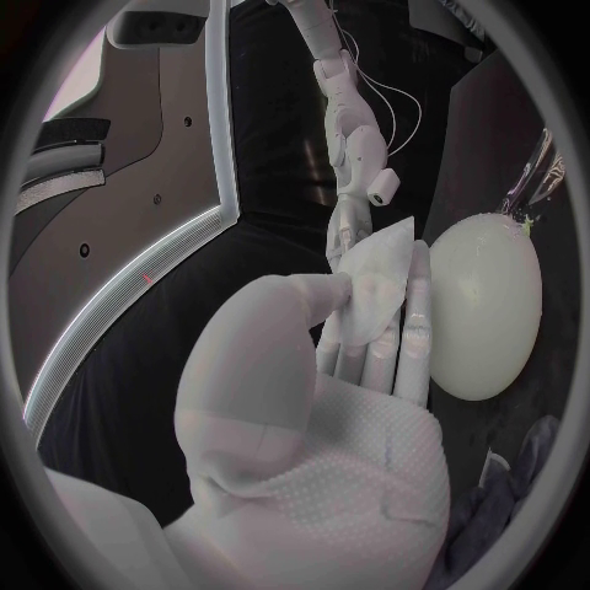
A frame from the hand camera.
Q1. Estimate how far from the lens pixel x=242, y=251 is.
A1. approx. 1.230 m

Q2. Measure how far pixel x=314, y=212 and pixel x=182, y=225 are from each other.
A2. approx. 1.078 m

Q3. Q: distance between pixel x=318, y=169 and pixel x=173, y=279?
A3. approx. 1.252 m

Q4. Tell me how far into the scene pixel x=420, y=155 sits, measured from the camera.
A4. approx. 0.690 m

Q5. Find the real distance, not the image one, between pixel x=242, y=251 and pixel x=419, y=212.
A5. approx. 1.272 m

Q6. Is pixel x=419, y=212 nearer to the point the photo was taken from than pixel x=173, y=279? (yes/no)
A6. yes

